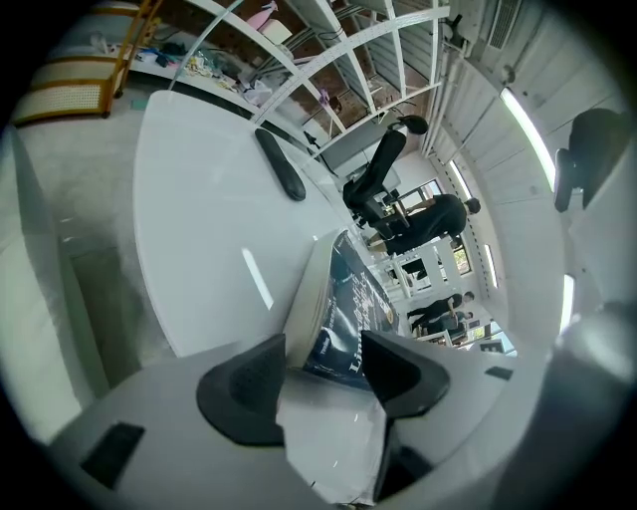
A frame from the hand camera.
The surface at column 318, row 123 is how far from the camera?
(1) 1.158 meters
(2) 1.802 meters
(2)
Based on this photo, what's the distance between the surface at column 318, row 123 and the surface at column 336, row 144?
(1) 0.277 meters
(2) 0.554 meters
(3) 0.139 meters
(2)
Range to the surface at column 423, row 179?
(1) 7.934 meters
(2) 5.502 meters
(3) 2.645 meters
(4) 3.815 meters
(4)
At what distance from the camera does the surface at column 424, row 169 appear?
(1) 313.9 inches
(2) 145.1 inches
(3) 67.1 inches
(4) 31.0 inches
(2)
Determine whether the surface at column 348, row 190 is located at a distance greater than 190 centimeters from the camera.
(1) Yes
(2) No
(2)
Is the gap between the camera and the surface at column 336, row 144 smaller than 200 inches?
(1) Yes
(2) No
(1)
